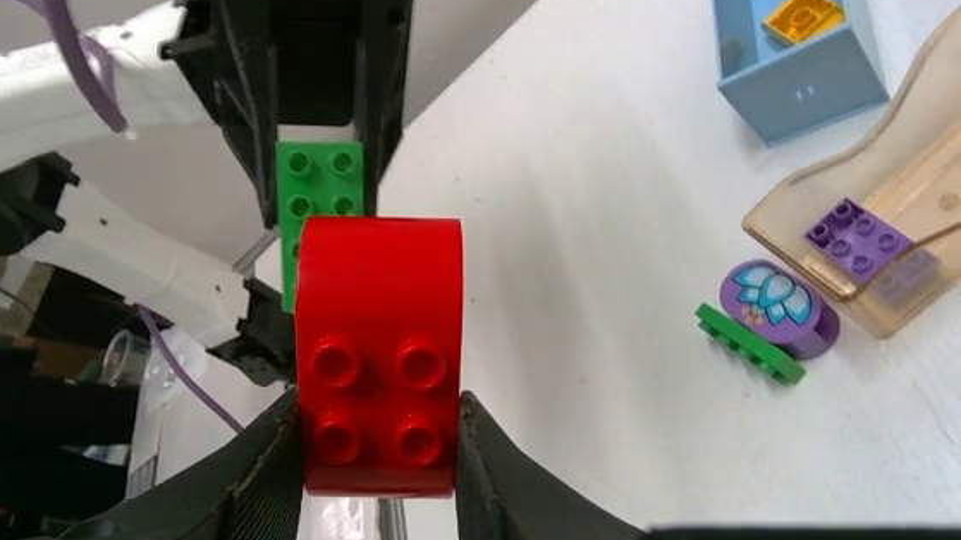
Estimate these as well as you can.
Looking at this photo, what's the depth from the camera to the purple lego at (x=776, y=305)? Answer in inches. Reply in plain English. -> In this image, the depth of the purple lego at (x=776, y=305) is roughly 15.2 in.
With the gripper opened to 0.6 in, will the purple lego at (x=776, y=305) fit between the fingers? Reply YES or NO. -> NO
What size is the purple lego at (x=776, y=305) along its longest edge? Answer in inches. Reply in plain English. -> In the real world, the longest dimension of the purple lego at (x=776, y=305) is about 2.7 in.
